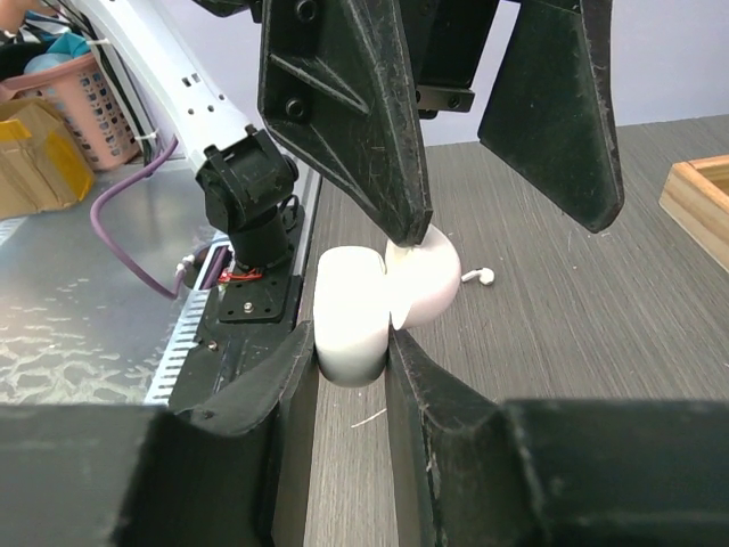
sensor-to-point at (x=566, y=45) distance: 14 cm
the point at (x=183, y=205) camera distance: 65 cm
nearest pick (the point at (x=338, y=327), the point at (x=598, y=307)): the point at (x=338, y=327)
the point at (x=103, y=375) z distance from camera: 43 cm
spatial distance the point at (x=183, y=205) to the point at (x=103, y=375): 30 cm
